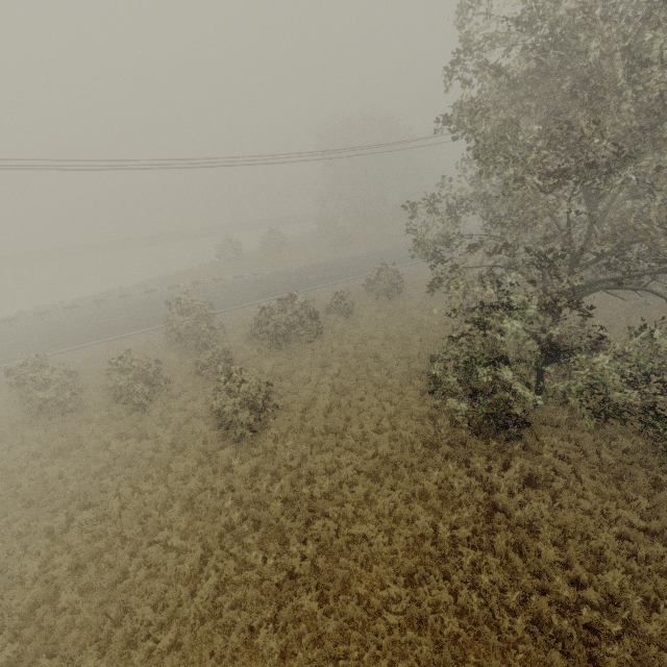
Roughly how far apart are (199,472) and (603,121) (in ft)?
53.4

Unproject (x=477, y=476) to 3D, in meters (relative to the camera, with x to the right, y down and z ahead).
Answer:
(5.11, 5.07, 11.80)

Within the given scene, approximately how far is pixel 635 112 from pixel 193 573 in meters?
17.2

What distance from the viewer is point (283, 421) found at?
49.7 feet

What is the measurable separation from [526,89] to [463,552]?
13.6 metres

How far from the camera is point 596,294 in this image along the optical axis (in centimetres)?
2473

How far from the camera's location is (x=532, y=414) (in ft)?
47.7

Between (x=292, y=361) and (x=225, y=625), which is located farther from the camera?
(x=292, y=361)

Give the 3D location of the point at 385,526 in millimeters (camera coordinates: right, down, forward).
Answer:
(1629, 6105, 10531)

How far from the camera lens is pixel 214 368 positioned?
19.0m

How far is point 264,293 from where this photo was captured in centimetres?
2950

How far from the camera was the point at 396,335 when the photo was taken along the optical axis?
70.7 ft

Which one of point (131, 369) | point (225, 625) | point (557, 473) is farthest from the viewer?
point (131, 369)

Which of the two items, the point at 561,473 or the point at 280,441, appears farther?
the point at 280,441

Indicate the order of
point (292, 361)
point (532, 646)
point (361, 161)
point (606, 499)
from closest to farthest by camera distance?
point (532, 646) < point (606, 499) < point (292, 361) < point (361, 161)

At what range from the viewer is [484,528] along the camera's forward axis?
10.3 meters

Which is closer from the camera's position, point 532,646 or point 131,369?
point 532,646

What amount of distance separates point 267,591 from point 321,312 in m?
18.6

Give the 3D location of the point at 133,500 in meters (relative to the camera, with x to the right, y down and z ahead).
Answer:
(-6.88, 5.76, 11.49)

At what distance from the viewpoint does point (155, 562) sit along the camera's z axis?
33.1ft

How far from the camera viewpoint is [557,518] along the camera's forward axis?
1035cm

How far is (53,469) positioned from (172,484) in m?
5.42
